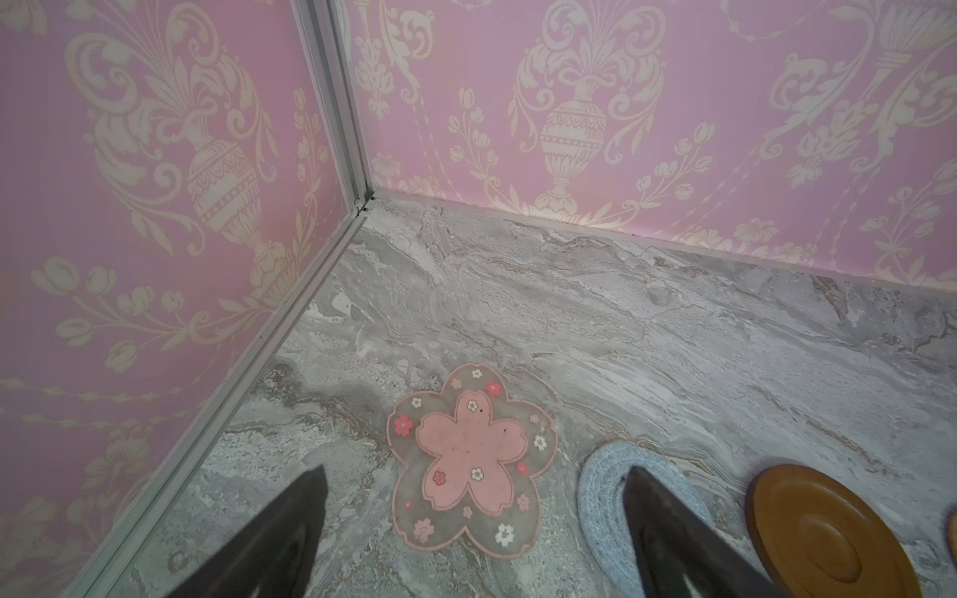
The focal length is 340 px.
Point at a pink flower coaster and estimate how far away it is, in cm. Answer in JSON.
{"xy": [473, 443], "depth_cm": 30.3}
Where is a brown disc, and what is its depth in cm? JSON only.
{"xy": [829, 549], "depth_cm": 26.3}
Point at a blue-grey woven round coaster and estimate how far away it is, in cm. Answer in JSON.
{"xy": [609, 464], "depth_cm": 29.2}
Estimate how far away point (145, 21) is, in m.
0.25
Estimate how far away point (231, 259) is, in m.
0.36
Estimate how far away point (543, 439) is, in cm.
30.5
